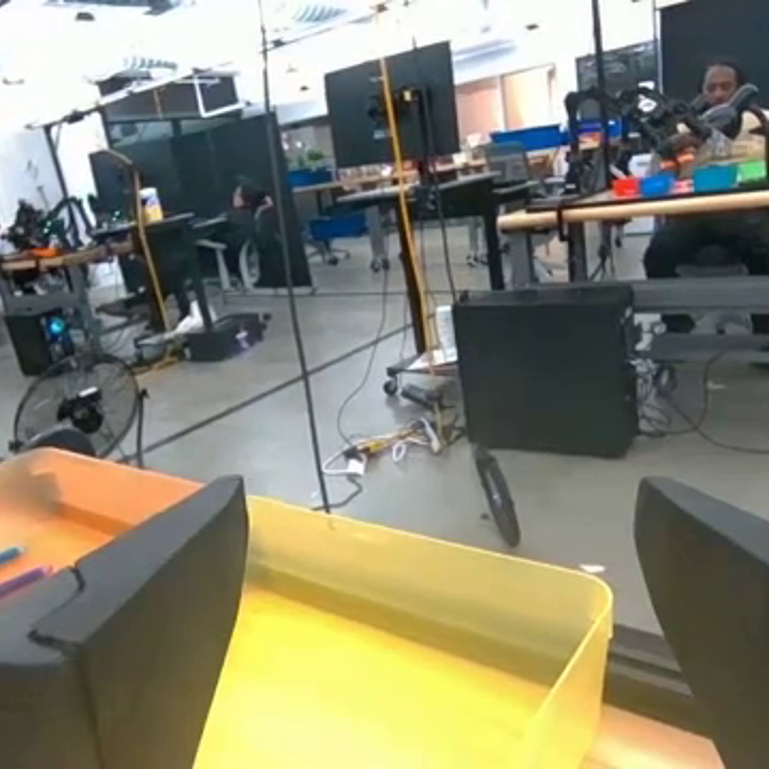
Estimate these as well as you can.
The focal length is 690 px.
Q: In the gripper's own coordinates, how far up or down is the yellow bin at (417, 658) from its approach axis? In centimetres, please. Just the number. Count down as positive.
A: 21
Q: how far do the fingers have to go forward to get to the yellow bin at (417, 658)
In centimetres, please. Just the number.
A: 20
